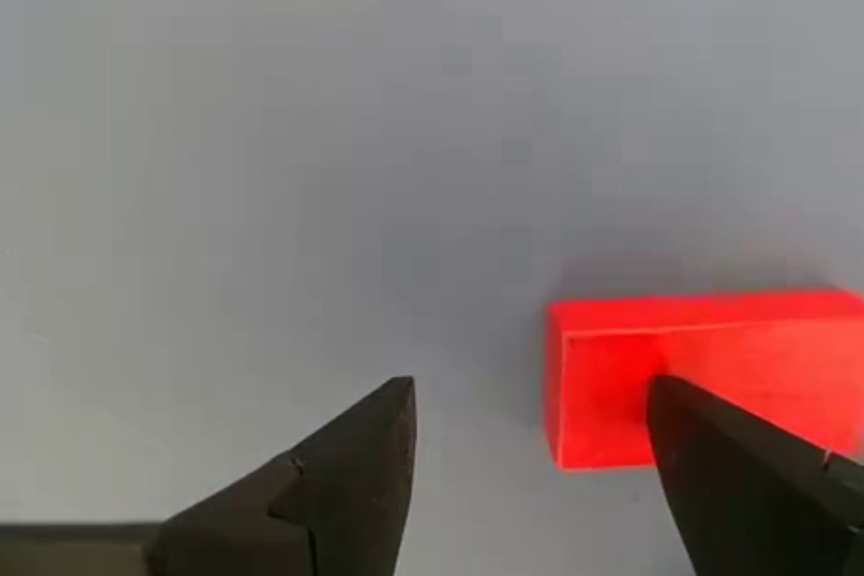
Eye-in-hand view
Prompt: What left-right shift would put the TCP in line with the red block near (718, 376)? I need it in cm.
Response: 3.1 cm to the right

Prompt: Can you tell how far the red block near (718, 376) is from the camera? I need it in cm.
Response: 10.3 cm

